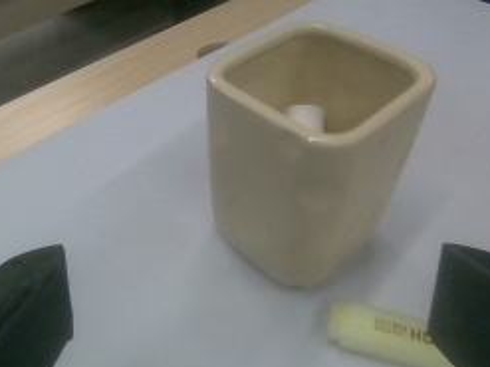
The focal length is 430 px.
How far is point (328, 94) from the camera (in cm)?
23.4
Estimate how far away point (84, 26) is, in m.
1.895
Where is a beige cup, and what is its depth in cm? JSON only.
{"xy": [302, 179], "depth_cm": 17.4}
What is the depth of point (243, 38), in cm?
42.8
